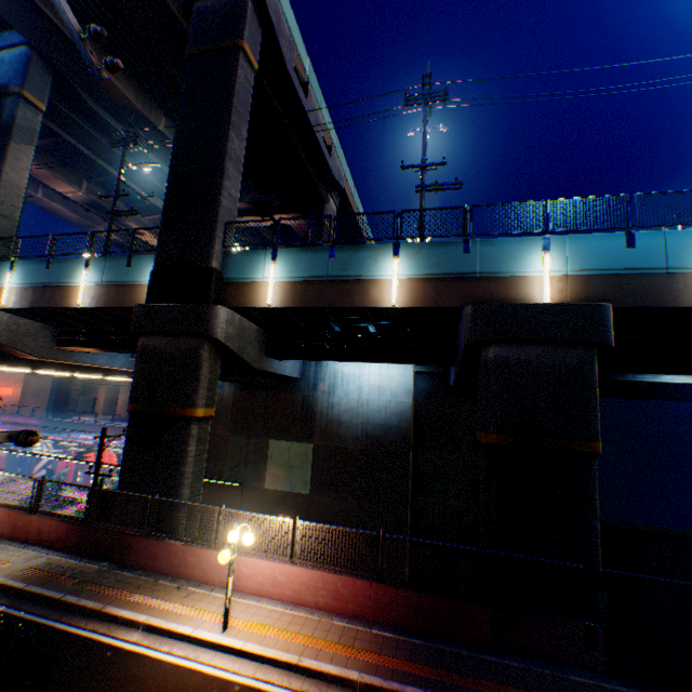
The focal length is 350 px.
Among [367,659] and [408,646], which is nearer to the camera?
[367,659]

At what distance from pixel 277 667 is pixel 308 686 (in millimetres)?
858

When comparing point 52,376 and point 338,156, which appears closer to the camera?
point 338,156

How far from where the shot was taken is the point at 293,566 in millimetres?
9930

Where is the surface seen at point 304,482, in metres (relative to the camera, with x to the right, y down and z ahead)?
(-2.59, 8.50, 21.50)

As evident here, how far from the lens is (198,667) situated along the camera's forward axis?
7586mm

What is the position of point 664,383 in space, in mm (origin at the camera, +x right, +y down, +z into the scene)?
(16983, 1989, 18453)

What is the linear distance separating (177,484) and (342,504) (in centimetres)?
1068

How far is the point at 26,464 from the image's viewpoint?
4188 centimetres

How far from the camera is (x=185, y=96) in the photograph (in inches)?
643

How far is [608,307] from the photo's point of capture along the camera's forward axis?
10.5m

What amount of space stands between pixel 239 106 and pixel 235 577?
1892 centimetres

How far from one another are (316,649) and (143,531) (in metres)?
6.75

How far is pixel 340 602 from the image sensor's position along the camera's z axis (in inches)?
372

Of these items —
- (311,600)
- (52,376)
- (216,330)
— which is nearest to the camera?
(311,600)

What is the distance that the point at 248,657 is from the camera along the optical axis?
26.0 feet

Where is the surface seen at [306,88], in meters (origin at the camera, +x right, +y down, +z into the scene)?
(-2.57, -16.79, 22.53)

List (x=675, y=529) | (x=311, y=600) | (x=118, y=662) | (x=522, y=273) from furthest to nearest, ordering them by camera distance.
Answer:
(x=675, y=529) > (x=522, y=273) > (x=311, y=600) > (x=118, y=662)

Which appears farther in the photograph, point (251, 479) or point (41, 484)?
point (251, 479)

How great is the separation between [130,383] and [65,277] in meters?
56.3

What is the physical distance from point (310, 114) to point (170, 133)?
37.2 feet

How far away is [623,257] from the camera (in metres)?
11.3

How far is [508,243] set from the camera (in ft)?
40.2
